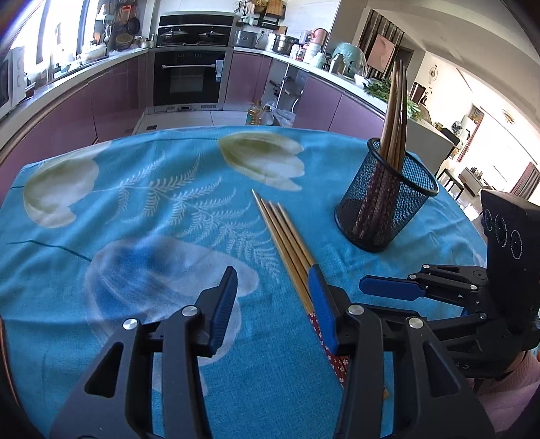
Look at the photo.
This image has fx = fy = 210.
the point at (287, 103) camera distance:
159.5 cm.
closest to lens, the point at (397, 180) or the point at (247, 203):
The point at (397, 180).
the point at (309, 239) depth from viewpoint:
21.0 cm.
farther one between the point at (206, 330) and the point at (127, 311):
The point at (127, 311).
depth to the point at (226, 243):
18.4 cm.
the point at (247, 203) distance from the point at (287, 103):
169.1 cm.
